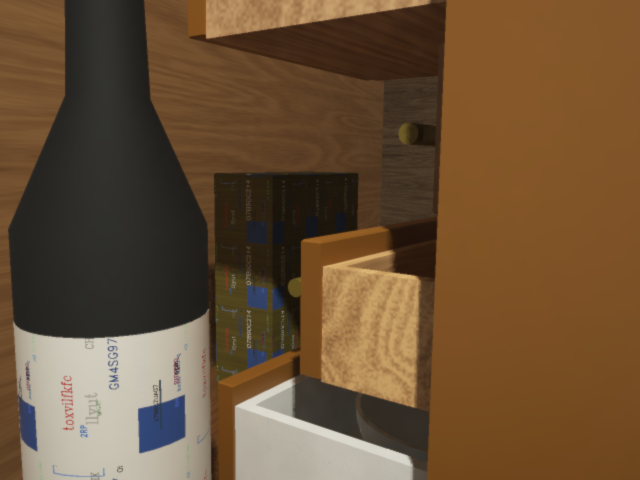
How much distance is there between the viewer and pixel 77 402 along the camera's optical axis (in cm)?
20.6

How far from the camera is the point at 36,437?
0.701ft

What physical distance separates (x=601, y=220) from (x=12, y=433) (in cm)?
42.1

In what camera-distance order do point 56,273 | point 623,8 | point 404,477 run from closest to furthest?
point 623,8
point 56,273
point 404,477

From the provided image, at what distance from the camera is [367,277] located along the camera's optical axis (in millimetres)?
270

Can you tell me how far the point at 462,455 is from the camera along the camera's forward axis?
0.226 metres

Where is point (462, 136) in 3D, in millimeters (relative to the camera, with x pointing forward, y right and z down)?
(213, 53, -38)

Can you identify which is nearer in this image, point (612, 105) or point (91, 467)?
point (612, 105)

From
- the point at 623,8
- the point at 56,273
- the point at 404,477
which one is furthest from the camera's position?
the point at 404,477

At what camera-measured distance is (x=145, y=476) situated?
216 millimetres

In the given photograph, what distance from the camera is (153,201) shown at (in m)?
0.211

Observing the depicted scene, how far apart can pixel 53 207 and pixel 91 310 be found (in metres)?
0.039

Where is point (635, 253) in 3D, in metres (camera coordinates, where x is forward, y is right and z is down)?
(0.184, 0.101, 0.004)

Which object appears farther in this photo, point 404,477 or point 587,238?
point 404,477

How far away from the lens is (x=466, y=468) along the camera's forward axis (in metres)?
0.226

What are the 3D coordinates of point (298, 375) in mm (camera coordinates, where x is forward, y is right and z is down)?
(379, -14, 89)

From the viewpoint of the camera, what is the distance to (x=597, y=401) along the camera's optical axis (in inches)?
7.70

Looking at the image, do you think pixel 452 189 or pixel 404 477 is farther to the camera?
pixel 404 477

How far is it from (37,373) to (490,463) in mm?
172

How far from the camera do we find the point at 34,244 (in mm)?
202

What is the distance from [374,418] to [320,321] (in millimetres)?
127

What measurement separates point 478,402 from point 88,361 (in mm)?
145

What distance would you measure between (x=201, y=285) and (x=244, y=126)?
498 millimetres
